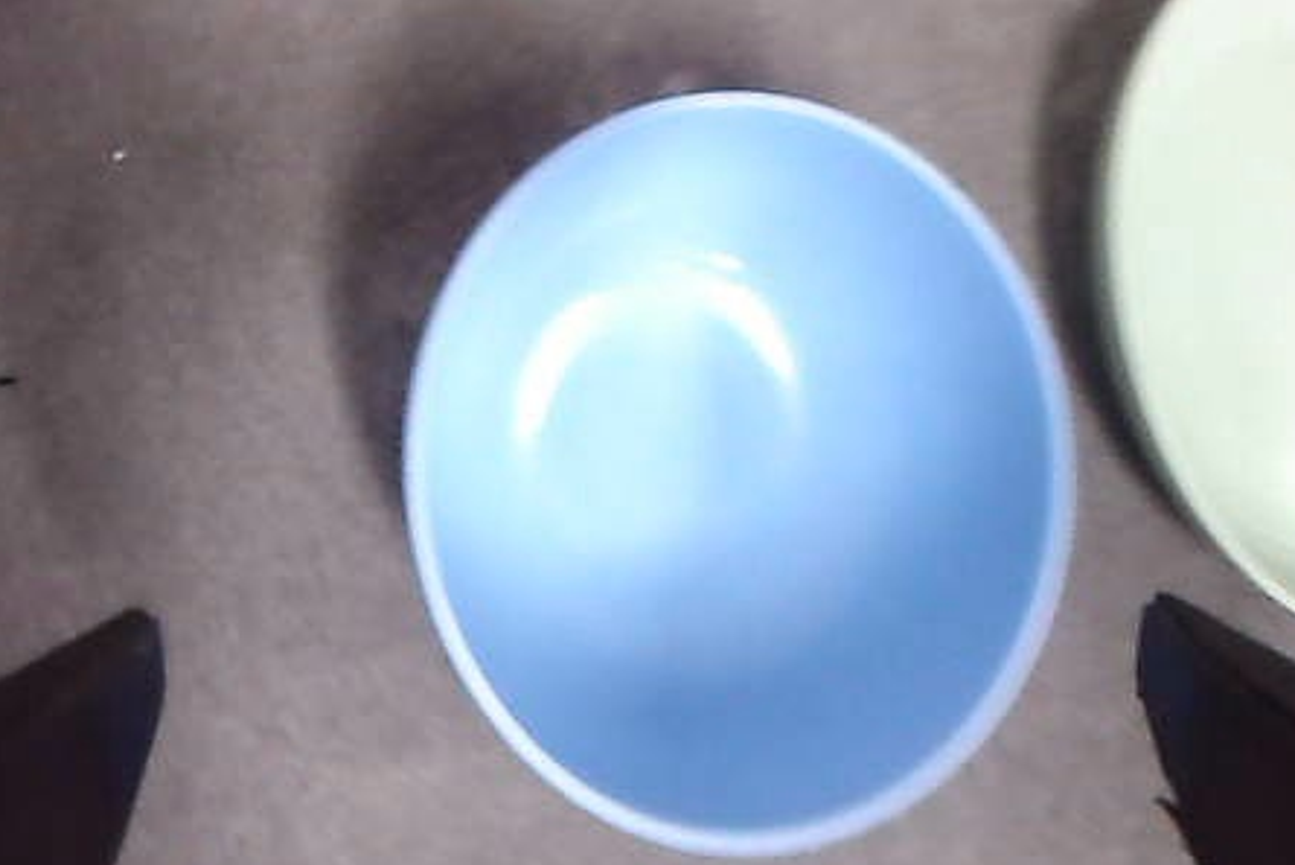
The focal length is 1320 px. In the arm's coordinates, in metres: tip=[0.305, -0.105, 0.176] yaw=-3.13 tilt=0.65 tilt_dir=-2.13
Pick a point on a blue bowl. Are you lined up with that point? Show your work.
Blue bowl: pixel (740, 467)
Going straight down, the gripper lands at: (431, 606)
Offset right in the image ≈ 0.079 m
Offset up in the image ≈ 0.027 m
Image right, in the arm's axes = (cos(yaw), sin(yaw)) = (cos(-3.13), sin(-3.13)) = (-1.000, -0.012)
Image up, in the arm's axes = (-sin(yaw), cos(yaw)) = (0.012, -1.000)
Move = offset right × image right + offset up × image up = 0.079 × (-1.000, -0.012) + 0.027 × (0.012, -1.000) = (-0.079, -0.028) m
Target = tip + move = (0.305, -0.105) + (-0.079, -0.028) = (0.226, -0.133) m
Distance to move = √((-0.079)² + (-0.028)²) = 0.084 m
Lined up (within 0.02 m)? 0.084 ≥ 0.02, so no
